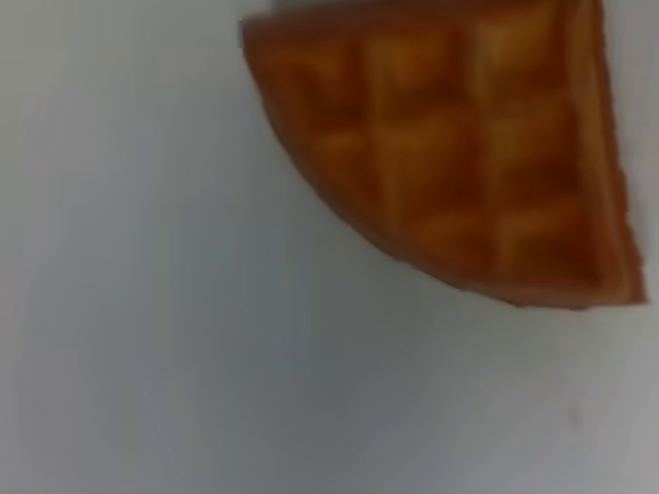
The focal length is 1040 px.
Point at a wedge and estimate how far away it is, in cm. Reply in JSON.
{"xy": [463, 129], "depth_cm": 23.1}
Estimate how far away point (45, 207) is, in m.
0.258
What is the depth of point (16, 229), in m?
0.259
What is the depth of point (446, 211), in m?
0.231
